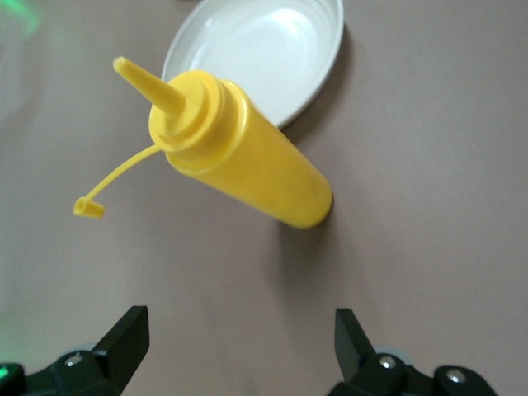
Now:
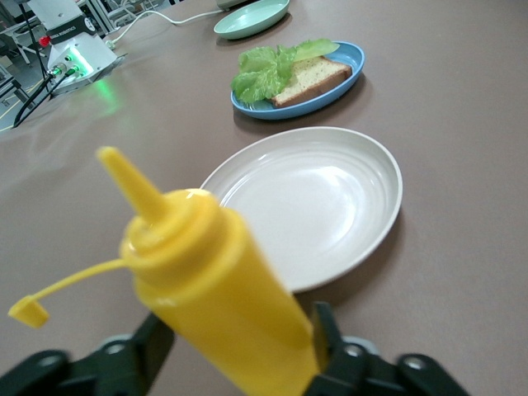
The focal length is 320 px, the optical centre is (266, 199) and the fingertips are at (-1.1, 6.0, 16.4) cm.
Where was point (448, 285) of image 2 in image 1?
[394, 84]
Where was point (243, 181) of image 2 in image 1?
[202, 54]
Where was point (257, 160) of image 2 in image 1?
[206, 27]
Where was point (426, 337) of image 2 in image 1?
[382, 130]
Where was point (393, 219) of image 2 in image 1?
[338, 39]
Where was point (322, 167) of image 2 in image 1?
[269, 11]
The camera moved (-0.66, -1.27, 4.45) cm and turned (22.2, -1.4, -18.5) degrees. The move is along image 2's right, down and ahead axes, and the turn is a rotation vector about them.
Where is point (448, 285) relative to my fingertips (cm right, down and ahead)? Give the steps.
Match in image 1: (394, 84)
Lens distortion: small
Without the rotation = (394, 84) rotated by (-22.2, 1.4, 18.5) degrees = (408, 256)
Disparity in x = 408 - 448 = -40 px
Pixels from centre = 408 - 266 = 142 px
Depth = (focal length × move right - pixels from centre × move ahead) / disparity = (320 × (-0.66) - 142 × 4.45) / (-40) = (-211.2 - 631.9) / (-40) = -843.1 / (-40) = 21.1 cm
Right of the camera ≈ 12.1 cm
Down from the camera ≈ 5.8 cm
From the fingertips = (right, down, depth) - fingertips = (12.1, 5.8, 21.1) - (-1.1, 6.0, 16.4) = (13.2, -0.2, 4.7) cm
If I closed now, would that point be between the fingertips? no
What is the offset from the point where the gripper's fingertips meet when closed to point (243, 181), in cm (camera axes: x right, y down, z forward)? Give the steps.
Match in image 1: (202, 54)
Lens distortion: small
Without the rotation = (202, 54) rotated by (-22.2, 1.4, 18.5) degrees = (241, 175)
Disparity in y = 175 - 181 = -6 px, too small to triangulate
Depth ≈ 35.1 cm
Right of the camera = (x - centre x) × depth / focal length = (243 - 266) × 35.1 / 320 = -2.5 cm
Down from the camera = (y - centre y) × depth / focal length = (181 - 199) × 35.1 / 320 = -2.0 cm
From the fingertips = (right, down, depth) - fingertips = (-2.5, -2.0, 35.1) - (-1.1, 6.0, 16.4) = (-1.4, -8.0, 18.7) cm
If I closed now, would that point be between the fingertips? no
